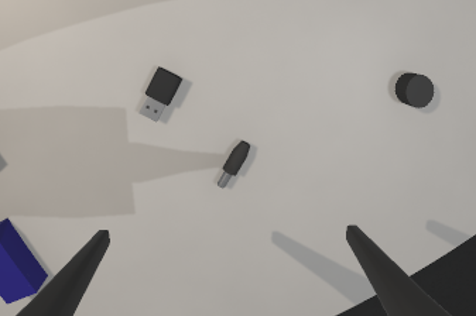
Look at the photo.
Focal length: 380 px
- Hey, is the plug at <160, 93> within 0.21 m of your fingertips right now?
= Yes.
- Hey, is the cap at <414, 89> within 0.083 m of your fingertips right now?
= No.
- Hey, is the block at <7, 261> within 0.3 m of your fingertips right now?
= Yes.
